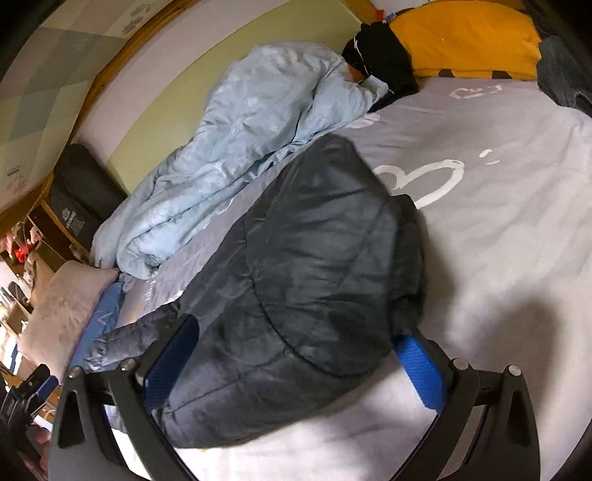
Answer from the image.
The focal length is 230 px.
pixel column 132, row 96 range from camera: 653 mm
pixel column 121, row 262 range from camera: 685 mm
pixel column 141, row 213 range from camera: 655 mm
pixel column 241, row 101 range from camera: 522 mm
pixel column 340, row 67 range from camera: 465 mm
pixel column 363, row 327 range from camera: 104 mm
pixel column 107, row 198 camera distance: 841 mm
